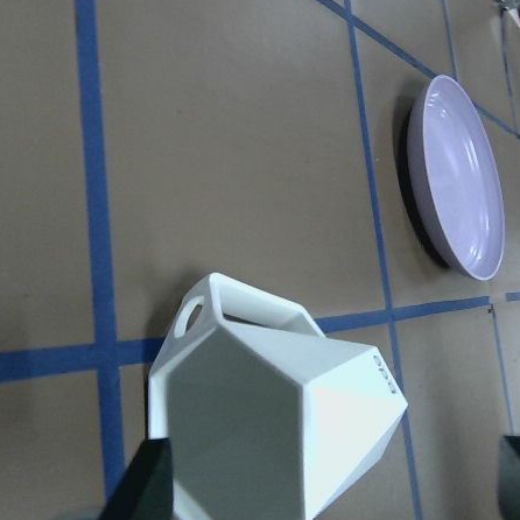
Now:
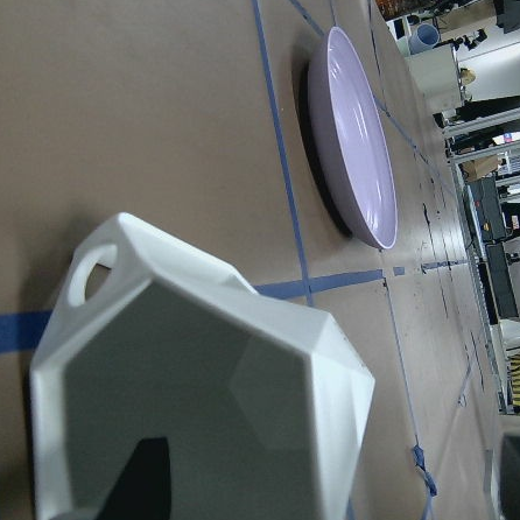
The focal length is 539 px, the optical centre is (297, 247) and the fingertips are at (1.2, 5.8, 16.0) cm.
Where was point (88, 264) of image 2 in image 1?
[190, 307]
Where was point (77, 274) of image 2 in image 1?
[182, 315]
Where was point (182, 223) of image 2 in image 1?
[268, 271]
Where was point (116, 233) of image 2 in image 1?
[205, 289]
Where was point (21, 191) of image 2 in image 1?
[151, 260]
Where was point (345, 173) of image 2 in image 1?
[436, 214]
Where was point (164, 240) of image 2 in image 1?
[243, 290]
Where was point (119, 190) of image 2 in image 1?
[219, 251]
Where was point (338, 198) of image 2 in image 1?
[432, 235]
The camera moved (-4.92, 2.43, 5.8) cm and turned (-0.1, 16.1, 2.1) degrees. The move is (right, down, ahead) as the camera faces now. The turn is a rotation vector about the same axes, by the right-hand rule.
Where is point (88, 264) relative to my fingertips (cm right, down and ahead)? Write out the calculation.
Match in image 1: (190, 307)
Lens distortion: small
Corrected for the turn = (190, 307) rotated by (0.1, -16.1, -2.1) degrees = (21, 319)
Shift in x = 21 - 88 = -67 px
Pixels from centre = 21 - 297 = -276 px
Depth = (focal length * move right - pixels from centre * move ahead) / shift = (539 * (-4.92) - (-276) * 5.8) / (-67) = (-2651.88 - (-1600.8)) / (-67) = -1051.08 / (-67) = 15.7 cm
Right of the camera = (x - centre x) * depth / focal length = (88 - 297) * 15.7 / 539 = -6.1 cm
Down from the camera = (y - centre y) * depth / focal length = (264 - 247) * 15.7 / 539 = 0.5 cm
Offset = (right, down, depth) - fingertips = (-6.1, 0.5, 15.7) - (1.2, 5.8, 16.0) = (-7.3, -5.3, -0.3) cm
Between the fingers? no
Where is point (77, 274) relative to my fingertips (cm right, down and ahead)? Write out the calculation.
Match in image 1: (182, 315)
Lens distortion: small
Corrected for the turn = (182, 315) rotated by (0.1, -16.1, -2.1) degrees = (12, 329)
Shift in x = 12 - 77 = -65 px
Pixels from centre = 12 - 297 = -285 px
Depth = (focal length * move right - pixels from centre * move ahead) / shift = (539 * (-4.92) - (-285) * 5.8) / (-65) = (-2651.88 - (-1653)) / (-65) = -998.88 / (-65) = 15.4 cm
Right of the camera = (x - centre x) * depth / focal length = (77 - 297) * 15.4 / 539 = -6.3 cm
Down from the camera = (y - centre y) * depth / focal length = (274 - 247) * 15.4 / 539 = 0.8 cm
Offset = (right, down, depth) - fingertips = (-6.3, 0.8, 15.4) - (1.2, 5.8, 16.0) = (-7.5, -5.0, -0.6) cm
Between the fingers? no
